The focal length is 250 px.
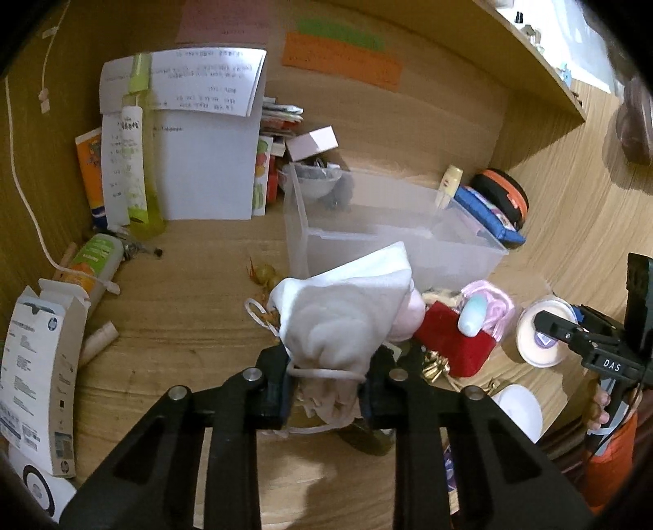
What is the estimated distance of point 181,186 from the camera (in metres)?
0.26

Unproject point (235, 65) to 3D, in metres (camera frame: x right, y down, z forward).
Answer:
(-0.083, -0.180, 0.162)

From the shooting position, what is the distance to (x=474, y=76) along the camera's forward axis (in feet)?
1.12

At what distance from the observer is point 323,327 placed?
9.1 cm

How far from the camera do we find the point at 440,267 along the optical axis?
0.24 meters

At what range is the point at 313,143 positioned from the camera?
0.33 meters

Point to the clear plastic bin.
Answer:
(469, 261)

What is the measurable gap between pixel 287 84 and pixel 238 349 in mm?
372

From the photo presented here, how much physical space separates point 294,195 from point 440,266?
164 mm

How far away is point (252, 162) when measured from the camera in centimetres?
27.1

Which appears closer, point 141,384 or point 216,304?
point 141,384

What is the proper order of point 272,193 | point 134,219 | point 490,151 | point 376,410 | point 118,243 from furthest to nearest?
point 490,151 > point 272,193 > point 134,219 > point 118,243 > point 376,410

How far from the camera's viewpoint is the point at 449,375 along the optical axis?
0.596 feet

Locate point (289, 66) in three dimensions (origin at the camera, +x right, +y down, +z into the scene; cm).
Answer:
(-5.7, -30.5, 29.6)

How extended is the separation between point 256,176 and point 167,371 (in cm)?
24.5

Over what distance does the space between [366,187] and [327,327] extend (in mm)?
279

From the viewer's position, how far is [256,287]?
231mm

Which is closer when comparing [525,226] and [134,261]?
[134,261]
